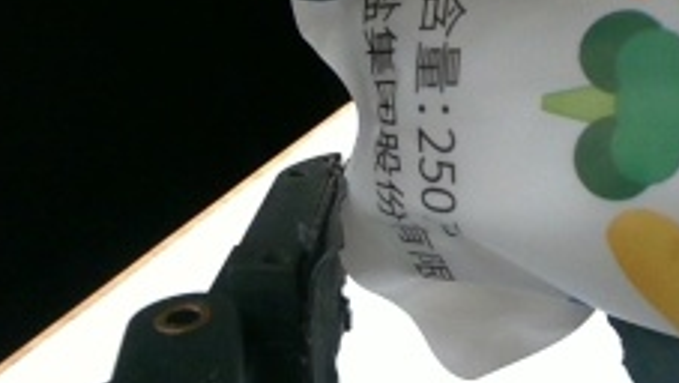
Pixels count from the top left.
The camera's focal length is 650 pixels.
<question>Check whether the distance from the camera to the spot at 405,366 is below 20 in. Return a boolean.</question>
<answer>True</answer>
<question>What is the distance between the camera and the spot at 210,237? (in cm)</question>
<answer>~45.7 cm</answer>
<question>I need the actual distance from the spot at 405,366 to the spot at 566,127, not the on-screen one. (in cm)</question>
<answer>~23.4 cm</answer>
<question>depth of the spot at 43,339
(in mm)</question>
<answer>~410 mm</answer>
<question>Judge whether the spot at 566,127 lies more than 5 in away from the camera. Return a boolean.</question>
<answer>False</answer>
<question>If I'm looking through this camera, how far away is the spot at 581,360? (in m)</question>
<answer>~0.249 m</answer>
